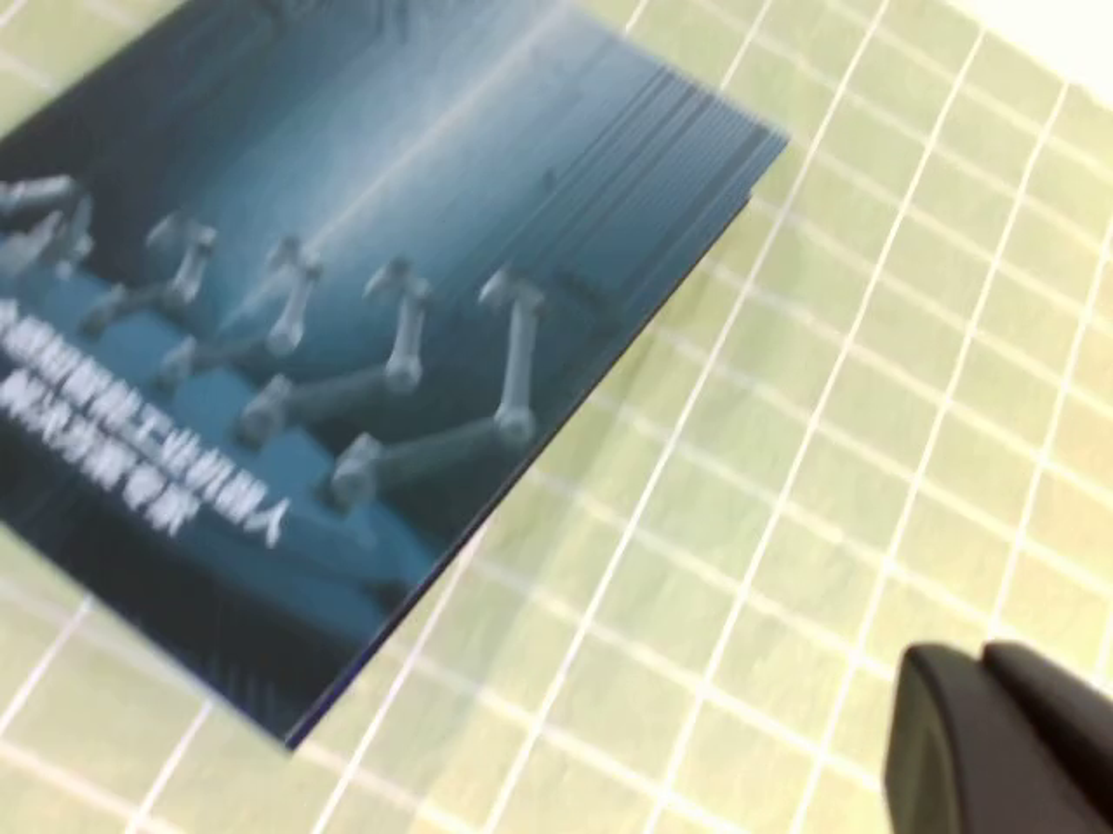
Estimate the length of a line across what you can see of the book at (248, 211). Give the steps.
Physical size ≈ 21.1 cm
Edges: (86, 77), (540, 452)
Apparent size = √((540 - 86)² + (452 - 77)²) = 589 px
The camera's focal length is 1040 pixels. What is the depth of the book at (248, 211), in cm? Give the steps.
Distance from the camera = focal length · physical size / apparent size = 1040 · 21.1 / 589 = 37.3 cm
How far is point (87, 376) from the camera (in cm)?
33.7
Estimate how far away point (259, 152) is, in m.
0.381
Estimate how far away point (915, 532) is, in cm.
41.4
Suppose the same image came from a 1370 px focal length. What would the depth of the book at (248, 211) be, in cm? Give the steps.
Distance from the camera = focal length · physical size / apparent size = 1370 · 21.1 / 589 = 49.1 cm
